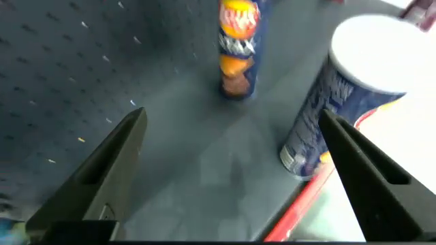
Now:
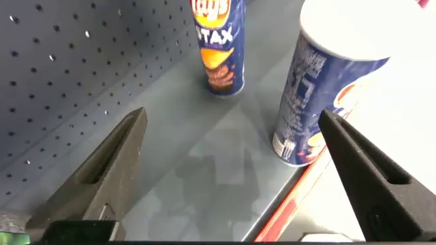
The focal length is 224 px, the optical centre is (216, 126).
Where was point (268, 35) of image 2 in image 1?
[282, 46]
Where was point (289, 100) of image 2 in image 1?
[307, 119]
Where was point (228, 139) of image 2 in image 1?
[237, 145]
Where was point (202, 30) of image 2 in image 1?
[225, 38]
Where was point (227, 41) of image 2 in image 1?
[249, 51]
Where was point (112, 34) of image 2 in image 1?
[133, 33]
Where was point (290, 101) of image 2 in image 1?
[308, 120]
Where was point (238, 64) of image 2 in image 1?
[253, 73]
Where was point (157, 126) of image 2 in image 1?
[168, 127]
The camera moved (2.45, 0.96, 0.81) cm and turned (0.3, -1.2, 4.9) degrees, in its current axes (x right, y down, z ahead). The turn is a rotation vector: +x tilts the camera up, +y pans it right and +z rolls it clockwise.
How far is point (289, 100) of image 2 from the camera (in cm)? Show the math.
Same point in image 1: (307, 119)
Lens distortion: small
Corrected for the turn = (307, 119) rotated by (-0.3, 1.2, -4.9) degrees = (312, 112)
Parallax in x = 312 − 289 = 23 px
Pixels from centre = 312 − 216 = 96 px
Depth = (focal length × move right − pixels from centre × move ahead) / parallax = (224 × 2.45 − 96 × 0.81) / 23 = (548.8 − 77.76) / 23 = 471.04 / 23 = 20.5 cm
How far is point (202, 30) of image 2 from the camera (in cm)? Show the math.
Same point in image 1: (225, 38)
Lens distortion: small
Corrected for the turn = (225, 38) rotated by (-0.3, 1.2, -4.9) degrees = (222, 39)
Parallax in x = 222 − 202 = 20 px
Pixels from centre = 222 − 216 = 6 px
Depth = (focal length × move right − pixels from centre × move ahead) / parallax = (224 × 2.45 − 6 × 0.81) / 20 = (548.8 − 4.86) / 20 = 543.94 / 20 = 27.2 cm
